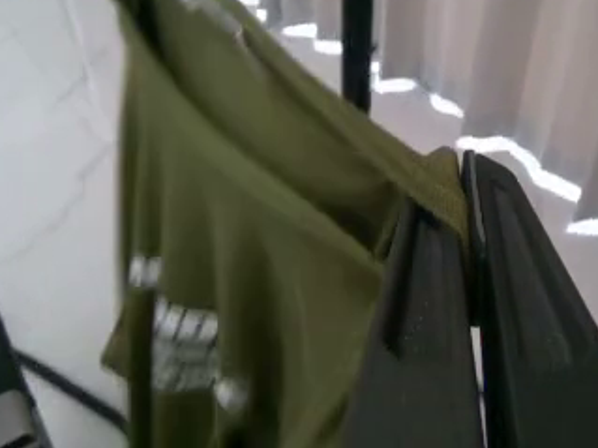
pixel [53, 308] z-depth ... 130.0 centimeters.
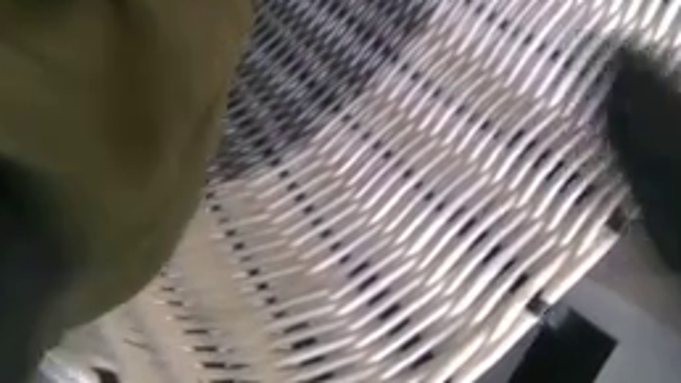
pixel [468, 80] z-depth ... 35.9 centimeters.
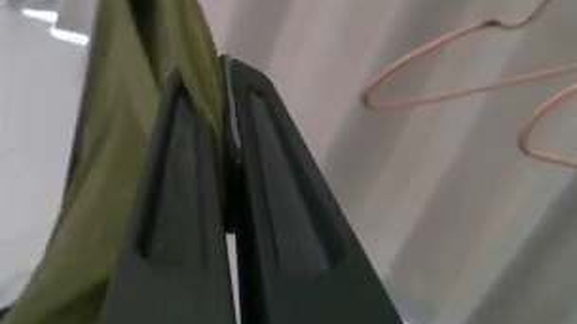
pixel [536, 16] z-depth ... 111.1 centimeters.
